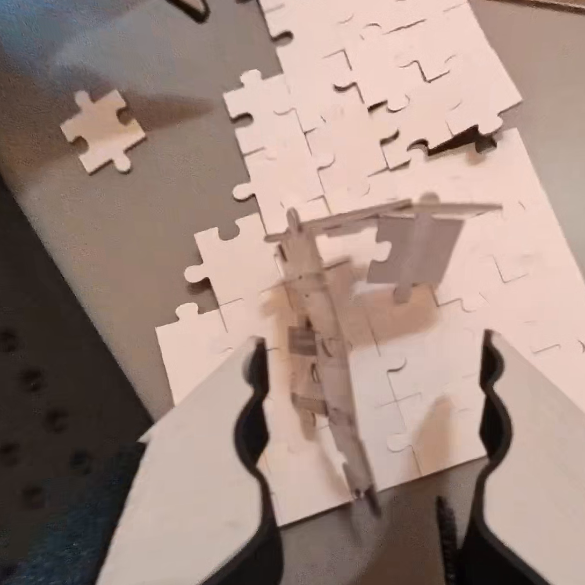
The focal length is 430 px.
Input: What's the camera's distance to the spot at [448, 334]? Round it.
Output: Roughly 7 inches
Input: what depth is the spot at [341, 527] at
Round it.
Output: Roughly 7 inches
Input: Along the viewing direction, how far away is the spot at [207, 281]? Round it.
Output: Roughly 9 inches
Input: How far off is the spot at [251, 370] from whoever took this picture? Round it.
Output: Roughly 5 inches
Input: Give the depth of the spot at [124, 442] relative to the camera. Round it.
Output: Roughly 8 inches
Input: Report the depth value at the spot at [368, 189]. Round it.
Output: Roughly 8 inches
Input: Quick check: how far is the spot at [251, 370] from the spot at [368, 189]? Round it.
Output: Roughly 5 inches
